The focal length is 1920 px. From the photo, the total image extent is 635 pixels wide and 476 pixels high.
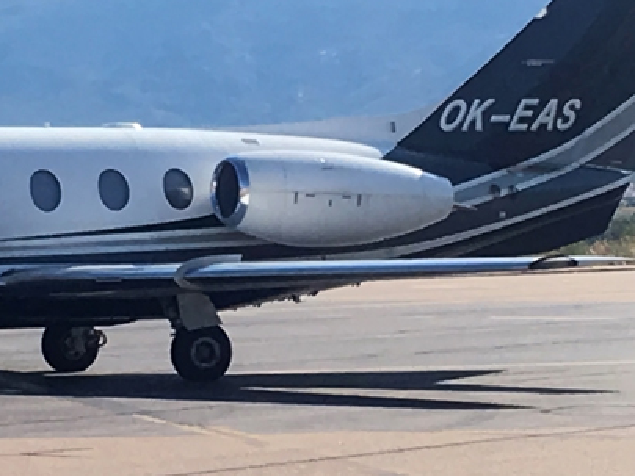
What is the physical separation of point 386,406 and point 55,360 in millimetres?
5527

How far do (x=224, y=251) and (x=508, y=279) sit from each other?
2149 centimetres

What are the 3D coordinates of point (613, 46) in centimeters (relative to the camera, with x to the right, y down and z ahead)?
(350, -228, 2322)

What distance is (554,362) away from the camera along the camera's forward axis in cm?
2160

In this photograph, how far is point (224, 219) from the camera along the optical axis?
21404mm

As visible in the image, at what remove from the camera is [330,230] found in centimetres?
2155

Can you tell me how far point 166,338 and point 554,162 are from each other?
20.6 feet

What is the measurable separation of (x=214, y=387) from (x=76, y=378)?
6.52 feet

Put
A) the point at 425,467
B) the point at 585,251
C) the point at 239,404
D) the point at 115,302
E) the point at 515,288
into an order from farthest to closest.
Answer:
the point at 585,251 > the point at 515,288 > the point at 115,302 > the point at 239,404 > the point at 425,467

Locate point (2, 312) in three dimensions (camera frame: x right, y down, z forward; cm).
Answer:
(-330, 78, 1995)

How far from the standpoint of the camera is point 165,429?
14752 millimetres

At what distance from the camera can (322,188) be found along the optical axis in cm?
2141

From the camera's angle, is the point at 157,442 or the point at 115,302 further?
the point at 115,302

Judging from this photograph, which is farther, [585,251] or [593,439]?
[585,251]

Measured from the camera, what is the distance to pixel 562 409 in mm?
16447

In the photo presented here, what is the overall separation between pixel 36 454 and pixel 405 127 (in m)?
11.7

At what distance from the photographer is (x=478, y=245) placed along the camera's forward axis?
22.9 meters

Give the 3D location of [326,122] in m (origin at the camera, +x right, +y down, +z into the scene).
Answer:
(0.12, -1.47, 24.63)

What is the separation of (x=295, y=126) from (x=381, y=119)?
4.16 feet

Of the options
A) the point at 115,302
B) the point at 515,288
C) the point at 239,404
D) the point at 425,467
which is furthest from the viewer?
the point at 515,288

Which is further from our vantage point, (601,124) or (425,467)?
(601,124)

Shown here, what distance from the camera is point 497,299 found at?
115ft

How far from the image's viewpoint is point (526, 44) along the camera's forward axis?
23.2 metres
